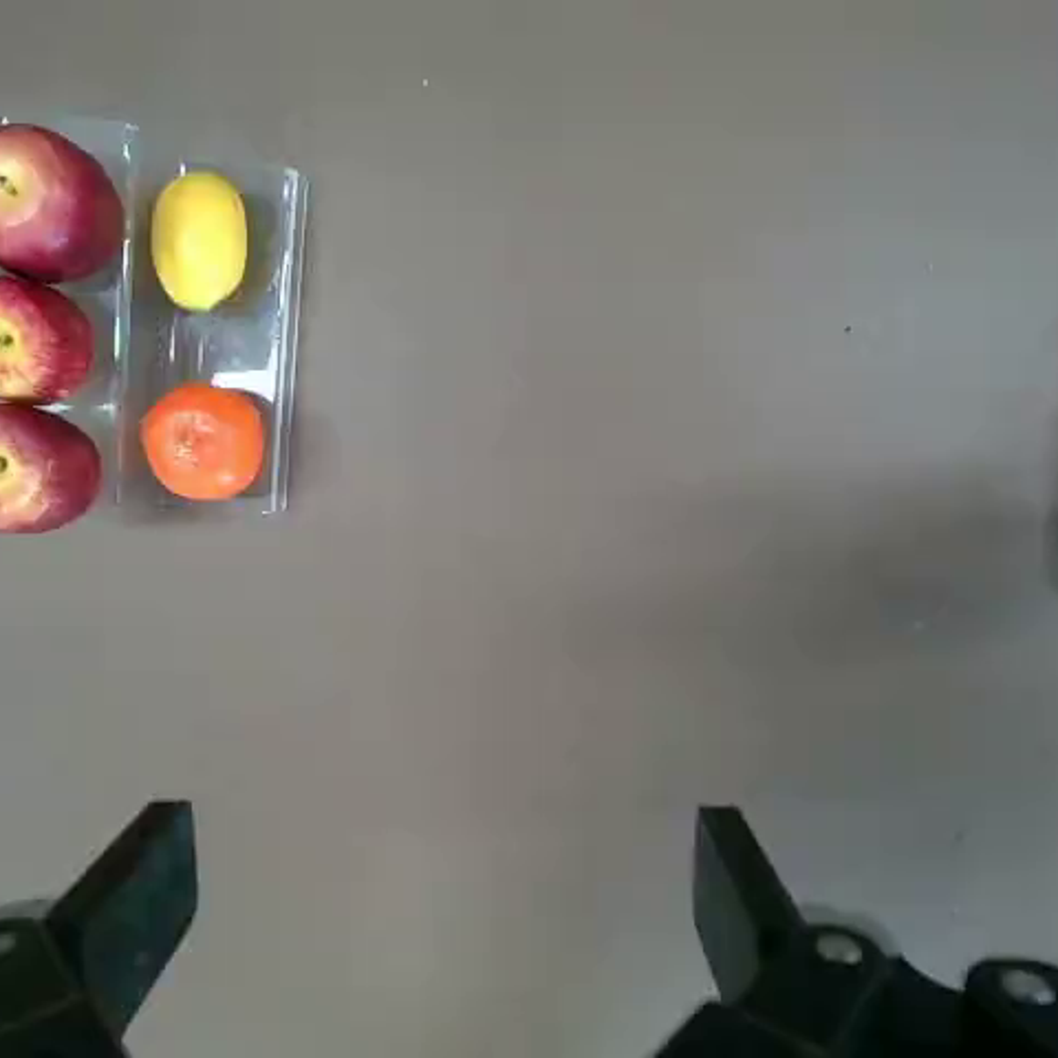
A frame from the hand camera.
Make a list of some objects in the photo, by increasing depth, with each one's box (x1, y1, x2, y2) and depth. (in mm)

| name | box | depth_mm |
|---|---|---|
| yellow lemon | [152, 172, 247, 311] | 516 |
| clear plastic tray | [123, 128, 306, 516] | 596 |

